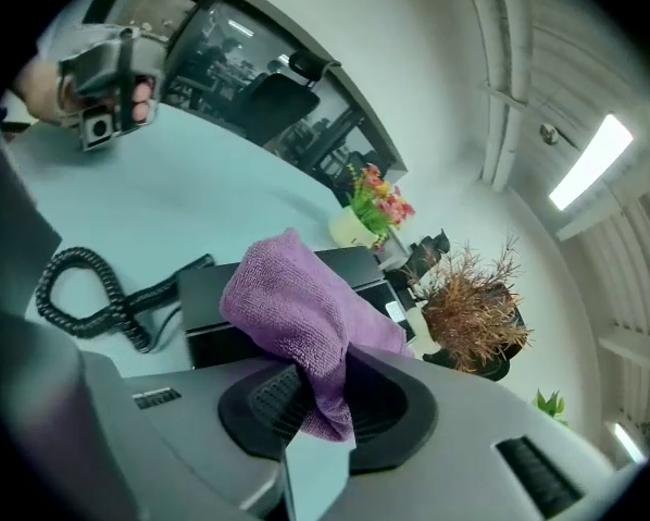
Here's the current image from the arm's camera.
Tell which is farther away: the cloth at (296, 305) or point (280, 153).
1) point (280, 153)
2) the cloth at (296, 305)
1
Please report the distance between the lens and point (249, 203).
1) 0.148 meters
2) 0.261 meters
2
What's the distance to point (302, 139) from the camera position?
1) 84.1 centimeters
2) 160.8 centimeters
2
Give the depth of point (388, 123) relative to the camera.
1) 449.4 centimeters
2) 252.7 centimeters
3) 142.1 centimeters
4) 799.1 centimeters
3
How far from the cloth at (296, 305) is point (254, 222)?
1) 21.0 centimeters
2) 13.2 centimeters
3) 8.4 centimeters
1
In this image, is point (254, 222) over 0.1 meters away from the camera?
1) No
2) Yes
2
